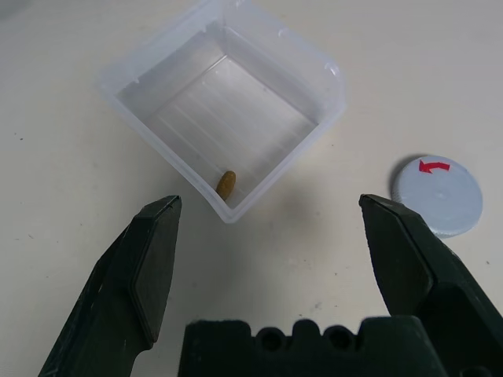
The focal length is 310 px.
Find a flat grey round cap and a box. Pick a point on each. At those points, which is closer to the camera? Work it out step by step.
Flat grey round cap: at (438, 195), depth: about 18.4 cm
Box: at (224, 118), depth: about 21.0 cm
Depths: 18.4 < 21.0
Closer to the camera: flat grey round cap
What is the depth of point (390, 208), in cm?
10.3
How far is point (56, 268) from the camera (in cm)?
17.4
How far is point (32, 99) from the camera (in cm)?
21.8
